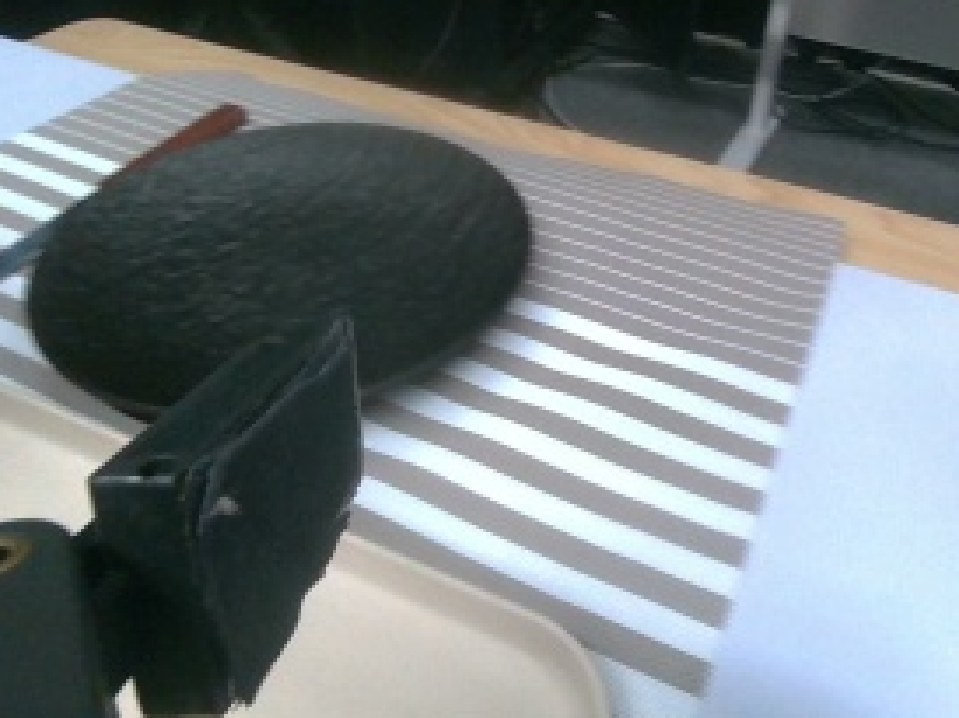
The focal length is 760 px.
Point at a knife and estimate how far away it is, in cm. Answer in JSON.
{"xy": [222, 117], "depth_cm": 44.2}
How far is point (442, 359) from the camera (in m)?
0.315
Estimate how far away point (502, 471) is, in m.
0.275
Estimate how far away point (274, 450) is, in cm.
7.1
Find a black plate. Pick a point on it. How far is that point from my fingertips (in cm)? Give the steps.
Where the fingertips would meet: pixel (650, 362), depth ≈ 11.2 cm
Black plate: pixel (288, 225), depth ≈ 36.6 cm
Ahead = object depth - fingertip depth = 36.6 - 11.2 = 25.4 cm
Right of the fingertips ≈ -15.4 cm
Down from the fingertips ≈ -5.1 cm
Distance = √(ahead² + right² + down²) = √(25.4² + (-15.4)² + (-5.1)²) = 30.1 cm
